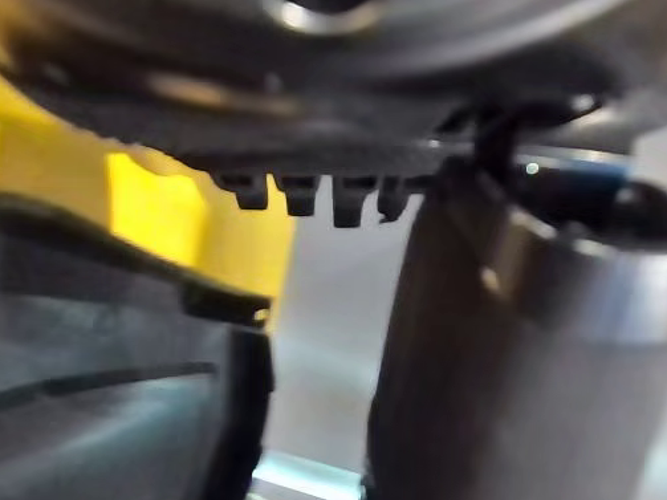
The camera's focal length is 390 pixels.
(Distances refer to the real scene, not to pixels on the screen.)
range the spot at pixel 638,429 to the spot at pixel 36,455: 9.2 cm
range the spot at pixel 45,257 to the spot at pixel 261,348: 6.0 cm
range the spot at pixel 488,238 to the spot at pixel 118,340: 7.2 cm
